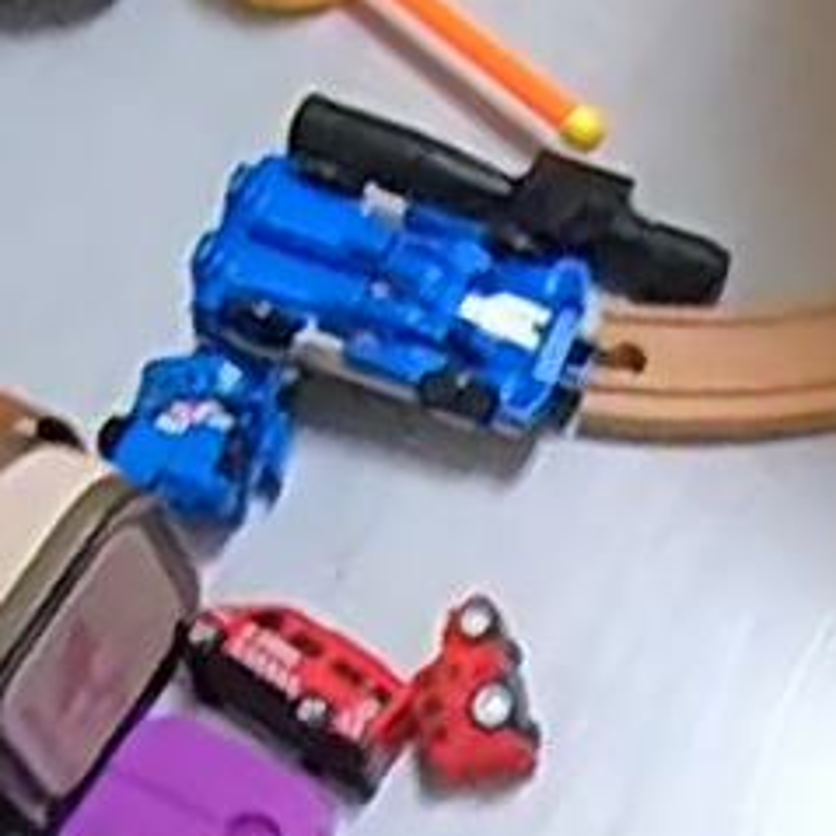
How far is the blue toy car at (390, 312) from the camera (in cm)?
59.7
